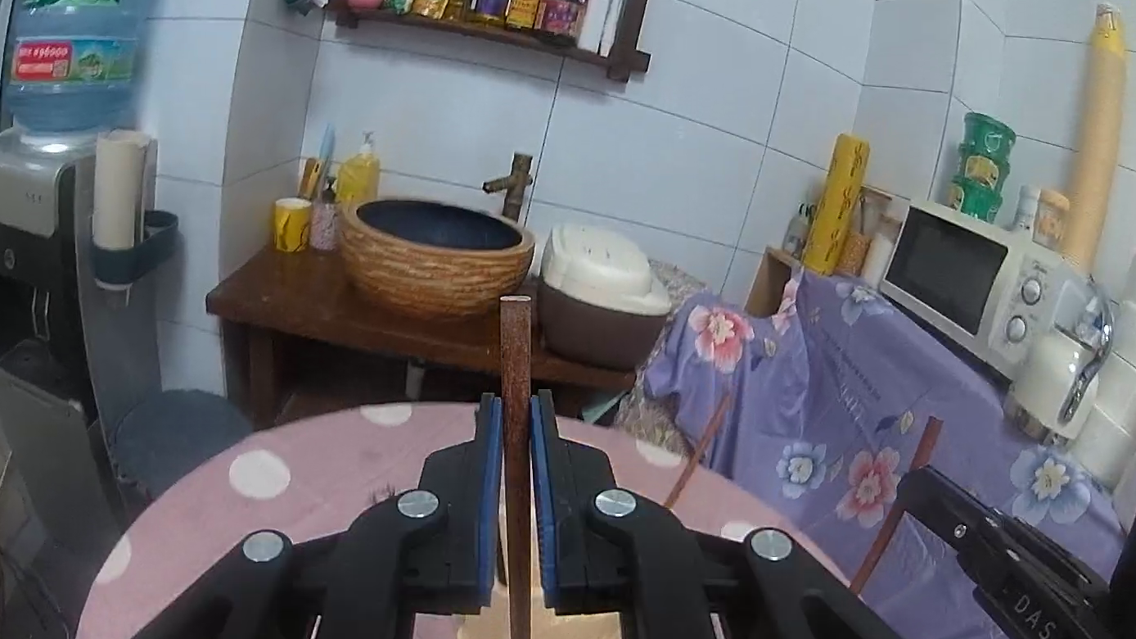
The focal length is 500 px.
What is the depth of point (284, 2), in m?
0.793
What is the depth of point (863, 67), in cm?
113.4
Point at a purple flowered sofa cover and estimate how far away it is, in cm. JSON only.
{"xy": [836, 385], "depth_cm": 90.6}
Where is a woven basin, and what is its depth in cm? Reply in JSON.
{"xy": [417, 256], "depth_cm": 80.7}
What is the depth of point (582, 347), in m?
0.842
